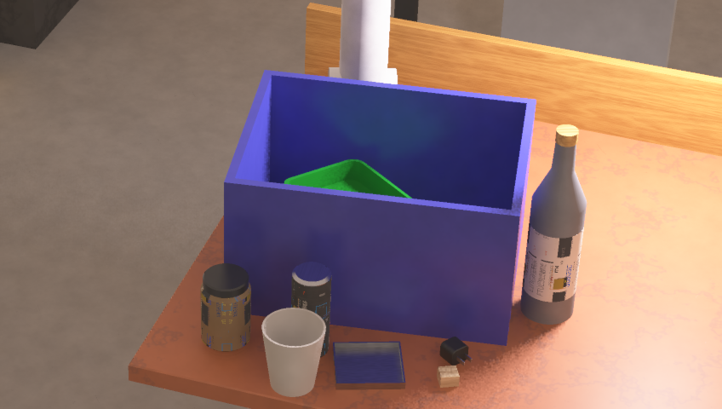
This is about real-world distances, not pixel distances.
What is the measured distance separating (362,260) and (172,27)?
7.802 ft

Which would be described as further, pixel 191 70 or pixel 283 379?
pixel 191 70

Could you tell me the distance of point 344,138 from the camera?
9.764ft

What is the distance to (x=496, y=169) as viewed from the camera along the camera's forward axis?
296.9 cm

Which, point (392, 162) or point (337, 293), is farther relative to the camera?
point (392, 162)

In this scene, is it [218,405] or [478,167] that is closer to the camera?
[478,167]

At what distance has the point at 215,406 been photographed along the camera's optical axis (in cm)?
383.0

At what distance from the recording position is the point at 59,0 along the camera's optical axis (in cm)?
497.2

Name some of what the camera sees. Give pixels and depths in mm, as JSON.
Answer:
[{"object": "jar", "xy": [226, 308], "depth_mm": 2700}, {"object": "tray", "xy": [368, 365], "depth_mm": 2733}]

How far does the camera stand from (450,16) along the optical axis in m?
5.114

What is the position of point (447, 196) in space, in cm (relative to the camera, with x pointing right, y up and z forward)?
(13.0, 1.2, 300.8)

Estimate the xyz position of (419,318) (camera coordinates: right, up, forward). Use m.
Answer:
(0.081, -0.158, 2.781)

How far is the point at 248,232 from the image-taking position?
8.989ft

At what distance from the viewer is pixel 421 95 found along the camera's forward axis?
2.915 meters

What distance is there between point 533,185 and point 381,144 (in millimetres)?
284

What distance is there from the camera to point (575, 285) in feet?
9.257

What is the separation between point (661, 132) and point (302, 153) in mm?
609

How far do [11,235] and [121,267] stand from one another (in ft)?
0.860
